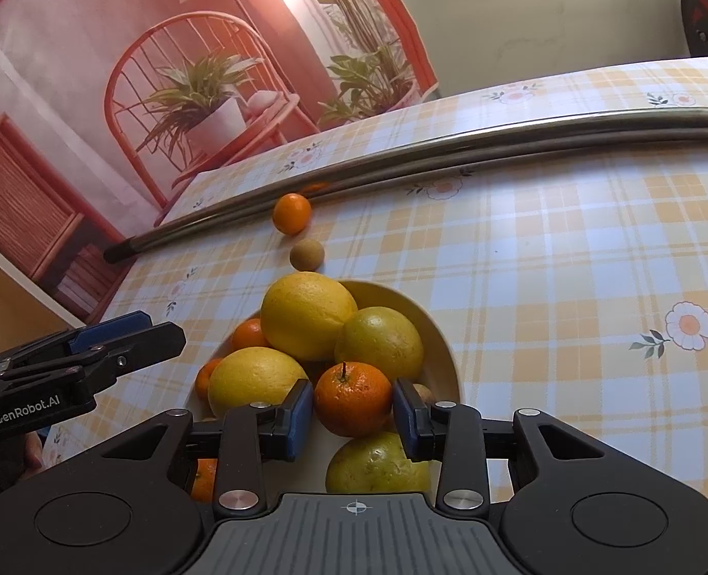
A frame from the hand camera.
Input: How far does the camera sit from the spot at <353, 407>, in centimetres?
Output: approx. 13.1 centimetres
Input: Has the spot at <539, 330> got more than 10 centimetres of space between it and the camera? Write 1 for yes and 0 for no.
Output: 1
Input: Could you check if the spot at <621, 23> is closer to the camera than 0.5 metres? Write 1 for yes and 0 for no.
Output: 0
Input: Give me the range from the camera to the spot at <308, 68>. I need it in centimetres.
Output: approx. 84.8 centimetres
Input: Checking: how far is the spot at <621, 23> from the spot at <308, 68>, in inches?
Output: approx. 42.4 inches
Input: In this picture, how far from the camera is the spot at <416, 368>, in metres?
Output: approx. 0.187 metres
